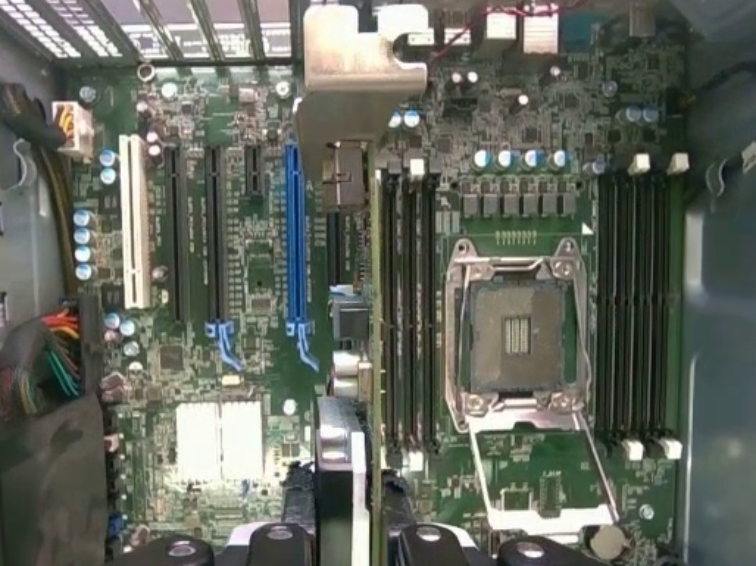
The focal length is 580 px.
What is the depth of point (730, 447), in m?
0.278
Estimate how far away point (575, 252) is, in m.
0.305
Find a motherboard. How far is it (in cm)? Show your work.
Pixel: (530, 238)
Opposite edges: (100, 299), (677, 299)
Apparent size = 677 − 100 = 577 px
True size ≈ 30.4 cm
Distance = focal length × true size / apparent size = 580 × 30.4 / 577 = 30.6 cm
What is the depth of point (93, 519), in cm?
27.0
